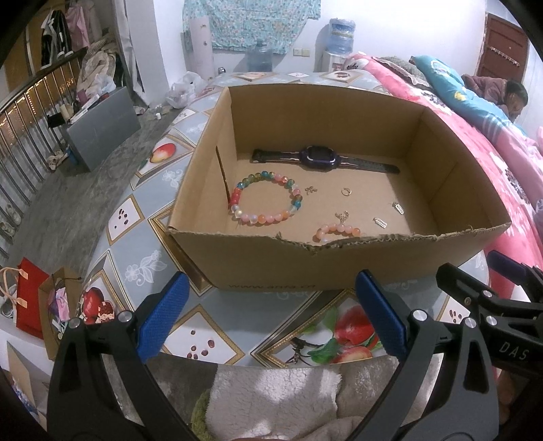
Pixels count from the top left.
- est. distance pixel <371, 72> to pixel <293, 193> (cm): 72.5
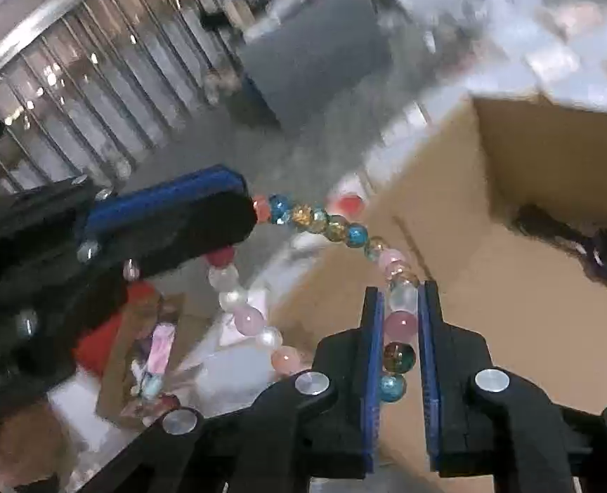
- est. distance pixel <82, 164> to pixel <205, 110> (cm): 80.2
